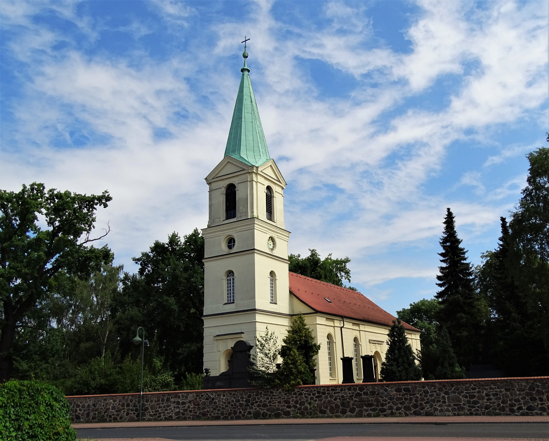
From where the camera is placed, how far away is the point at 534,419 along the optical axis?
16547mm

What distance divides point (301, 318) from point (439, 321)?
17.6m

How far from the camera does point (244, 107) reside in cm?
3747

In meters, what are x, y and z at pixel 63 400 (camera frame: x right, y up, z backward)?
(-5.19, -4.41, -12.66)

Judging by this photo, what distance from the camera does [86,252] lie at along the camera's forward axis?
116 feet

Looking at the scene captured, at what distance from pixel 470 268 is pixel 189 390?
83.8 ft

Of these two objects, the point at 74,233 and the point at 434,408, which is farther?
the point at 74,233

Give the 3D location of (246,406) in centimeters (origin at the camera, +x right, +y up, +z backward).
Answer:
(-123, -834, -2306)

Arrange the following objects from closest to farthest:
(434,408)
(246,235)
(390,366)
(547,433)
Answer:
(547,433) < (434,408) < (390,366) < (246,235)

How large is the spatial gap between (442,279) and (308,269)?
601 inches

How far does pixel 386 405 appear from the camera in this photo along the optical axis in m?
20.1

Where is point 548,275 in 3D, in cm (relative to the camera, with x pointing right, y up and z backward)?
(1618, -321, -3038)

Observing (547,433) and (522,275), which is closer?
(547,433)

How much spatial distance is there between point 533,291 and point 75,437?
27376mm

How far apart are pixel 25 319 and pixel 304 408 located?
119 feet

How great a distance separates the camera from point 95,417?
2534cm

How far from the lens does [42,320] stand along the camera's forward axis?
118 ft

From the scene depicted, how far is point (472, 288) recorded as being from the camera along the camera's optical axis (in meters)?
40.7

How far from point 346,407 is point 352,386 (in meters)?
0.89

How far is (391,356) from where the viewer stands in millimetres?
27953

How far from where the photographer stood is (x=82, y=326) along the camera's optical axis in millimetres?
51594

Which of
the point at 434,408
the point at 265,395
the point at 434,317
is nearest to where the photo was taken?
the point at 434,408

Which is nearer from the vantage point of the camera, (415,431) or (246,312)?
(415,431)
